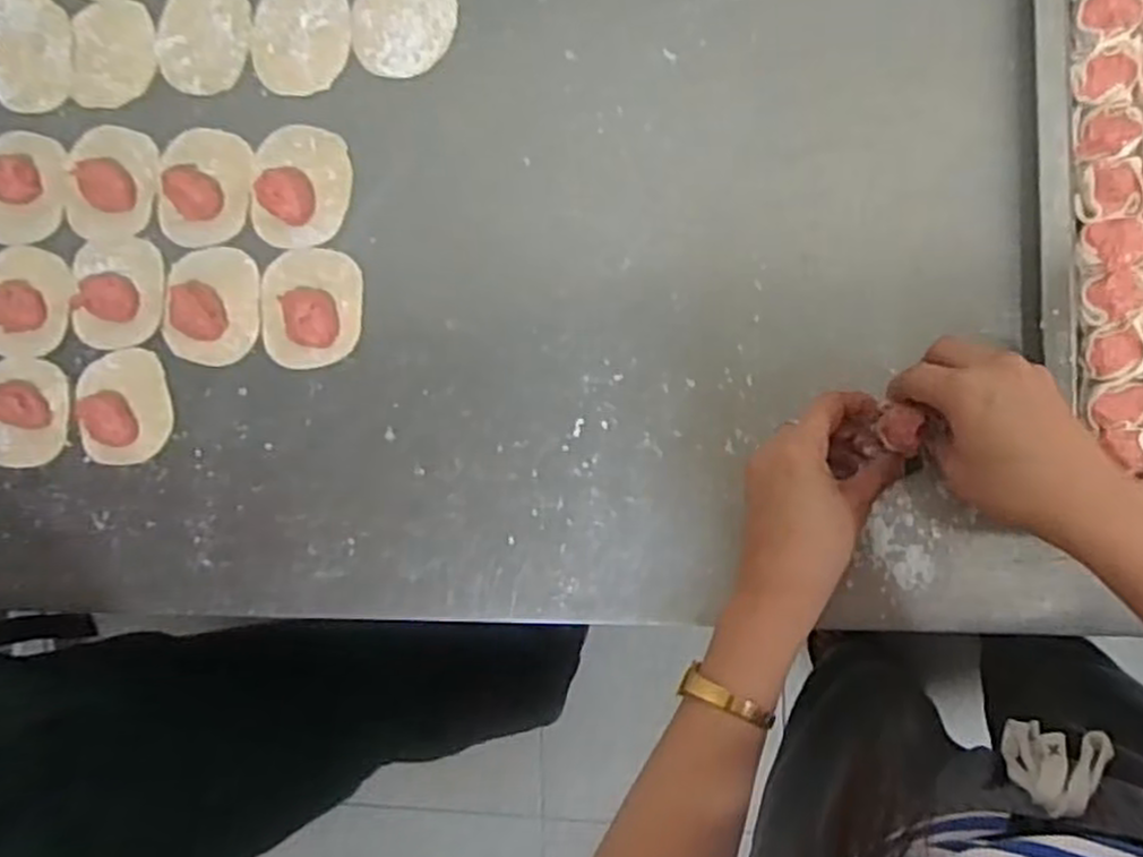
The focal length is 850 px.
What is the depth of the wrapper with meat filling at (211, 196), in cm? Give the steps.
Edge pixels: (205, 128), (205, 248)
True size ≈ 8.3 cm
Size in the image = 248 - 128 = 120 px
Depth = focal length * true size / size in the image = 850 * 8.3 / 120 = 58.8 cm
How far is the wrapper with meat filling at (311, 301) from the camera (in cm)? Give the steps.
Edge pixels: (311, 249), (311, 369)
True size ≈ 8.0 cm
Size in the image = 369 - 249 = 120 px
Depth = focal length * true size / size in the image = 850 * 8.0 / 120 = 56.7 cm
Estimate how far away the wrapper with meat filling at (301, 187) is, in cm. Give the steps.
Edge pixels: (301, 124), (301, 249)
True size ≈ 8.3 cm
Size in the image = 249 - 124 = 125 px
Depth = focal length * true size / size in the image = 850 * 8.3 / 125 = 56.4 cm
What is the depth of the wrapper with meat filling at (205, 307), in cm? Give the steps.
Edge pixels: (211, 247), (210, 367)
True size ≈ 8.2 cm
Size in the image = sqrt((211 - 210)^2 + (367 - 247)^2) = 120 px
Depth = focal length * true size / size in the image = 850 * 8.2 / 120 = 58.1 cm
